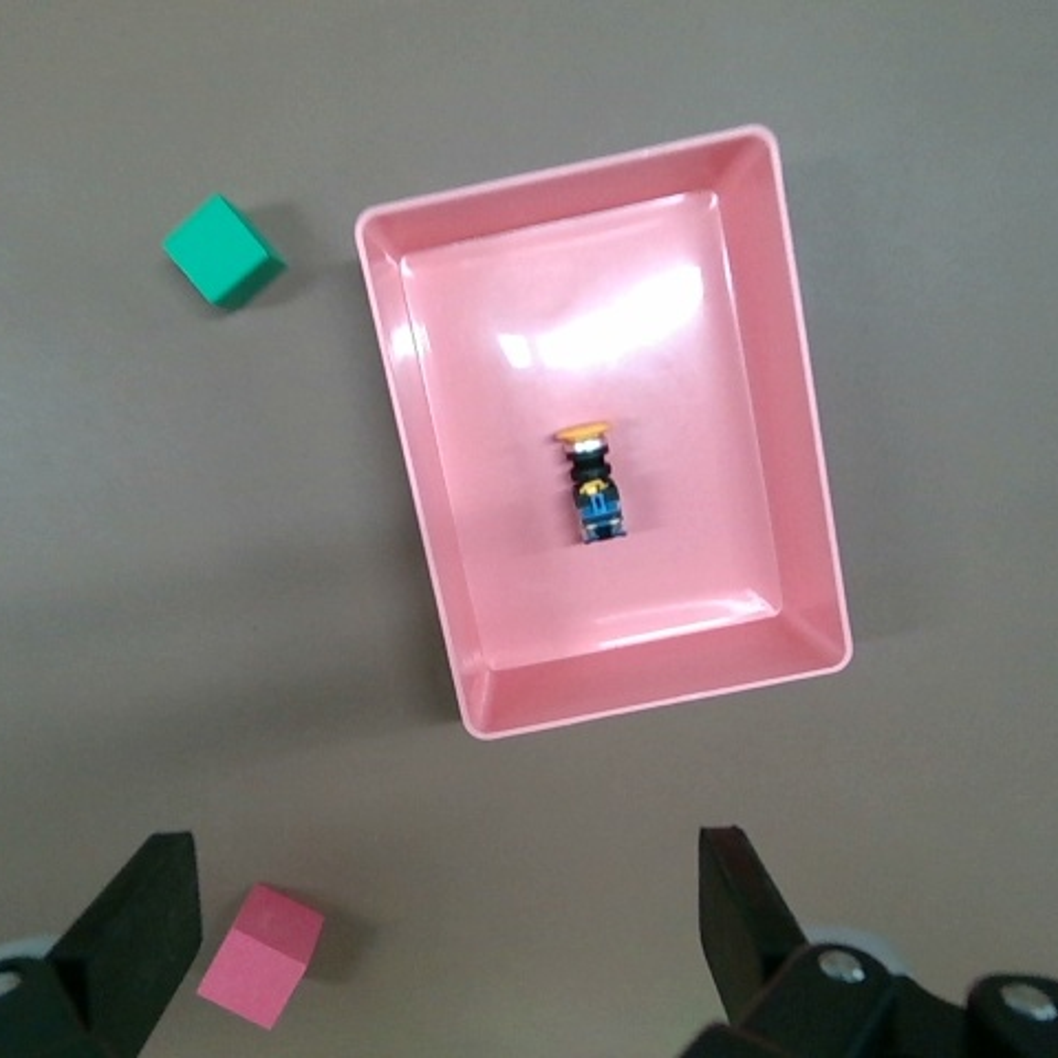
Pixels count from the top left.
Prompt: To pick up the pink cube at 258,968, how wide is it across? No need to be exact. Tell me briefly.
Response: Something like 0.06 m.

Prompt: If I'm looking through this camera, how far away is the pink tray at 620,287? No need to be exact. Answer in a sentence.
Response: Its depth is about 0.57 m.

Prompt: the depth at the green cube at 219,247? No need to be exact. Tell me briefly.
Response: Somewhere near 0.52 m.

